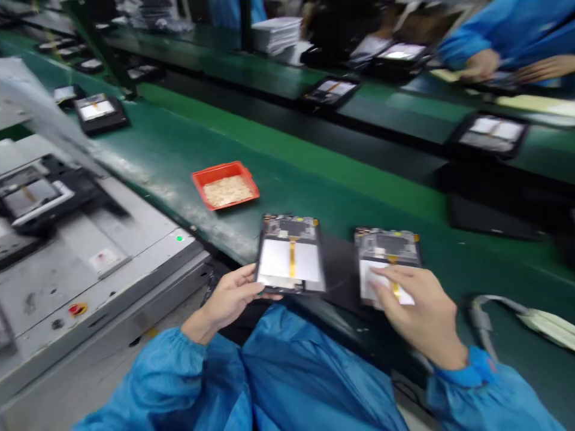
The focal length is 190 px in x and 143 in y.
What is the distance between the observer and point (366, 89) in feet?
2.759

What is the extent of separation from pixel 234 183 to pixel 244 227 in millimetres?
158

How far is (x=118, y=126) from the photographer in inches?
21.52

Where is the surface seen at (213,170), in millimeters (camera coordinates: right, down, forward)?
(-181, -147, 438)

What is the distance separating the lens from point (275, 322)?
480 millimetres

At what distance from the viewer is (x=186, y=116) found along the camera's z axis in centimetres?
62.5

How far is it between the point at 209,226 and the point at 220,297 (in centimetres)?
22.4

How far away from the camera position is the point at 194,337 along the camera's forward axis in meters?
0.251

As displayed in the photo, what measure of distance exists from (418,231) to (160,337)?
0.543 m

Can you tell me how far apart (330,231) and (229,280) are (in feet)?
0.825

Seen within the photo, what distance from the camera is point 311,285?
33.0cm

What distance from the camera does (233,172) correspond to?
1.528 ft

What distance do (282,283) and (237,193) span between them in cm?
29.1

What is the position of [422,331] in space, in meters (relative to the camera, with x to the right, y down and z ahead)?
(0.155, 0.183, 0.268)

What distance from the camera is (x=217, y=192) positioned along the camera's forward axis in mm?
462

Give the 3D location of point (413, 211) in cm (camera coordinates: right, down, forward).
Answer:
(26.8, -1.1, 48.7)

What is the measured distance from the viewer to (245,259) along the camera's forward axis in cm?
38.7
